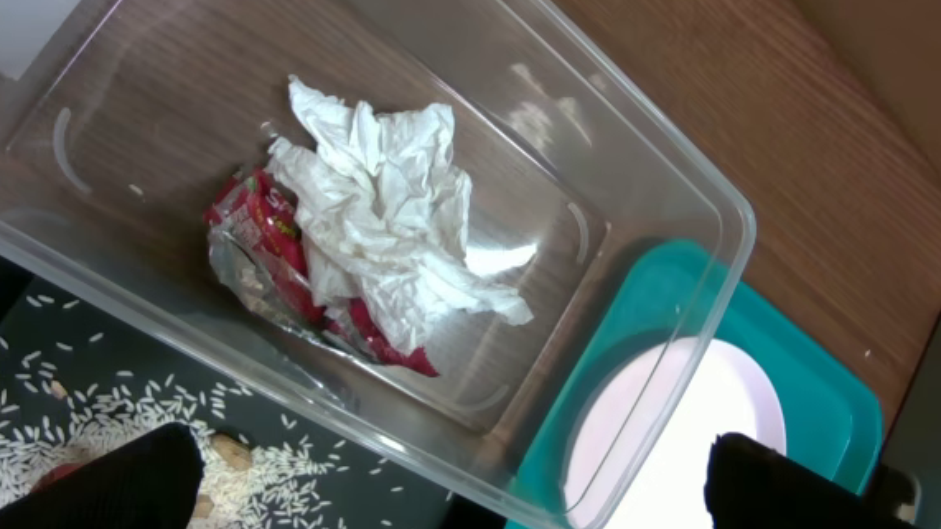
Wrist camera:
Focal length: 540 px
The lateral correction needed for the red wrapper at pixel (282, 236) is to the left.
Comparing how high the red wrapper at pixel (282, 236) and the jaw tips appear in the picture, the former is higher.
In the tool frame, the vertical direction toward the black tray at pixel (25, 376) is down.
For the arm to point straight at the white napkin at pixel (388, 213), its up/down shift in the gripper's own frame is 2.1 centimetres down.
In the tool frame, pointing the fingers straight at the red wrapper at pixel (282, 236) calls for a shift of 8.1 centimetres left and 2.7 centimetres down.
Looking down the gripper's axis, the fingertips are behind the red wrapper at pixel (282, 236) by 16.3 centimetres.
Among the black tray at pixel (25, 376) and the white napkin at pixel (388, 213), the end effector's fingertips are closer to the white napkin.
